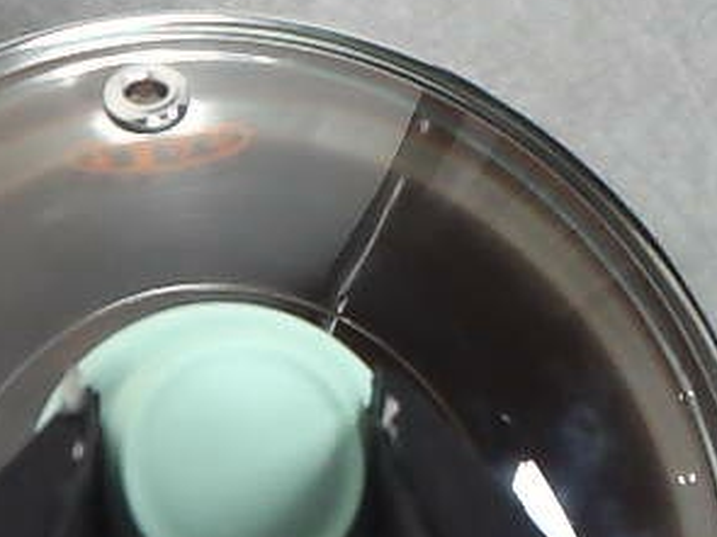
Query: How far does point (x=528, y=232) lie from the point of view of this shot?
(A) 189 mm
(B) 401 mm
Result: A
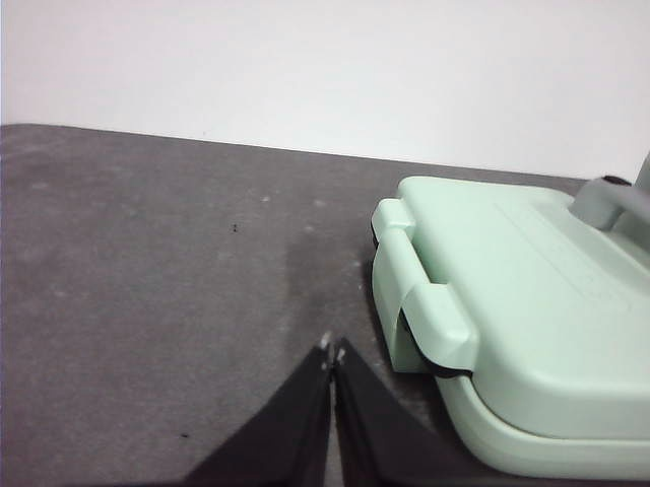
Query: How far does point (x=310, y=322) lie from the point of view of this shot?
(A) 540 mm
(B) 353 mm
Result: B
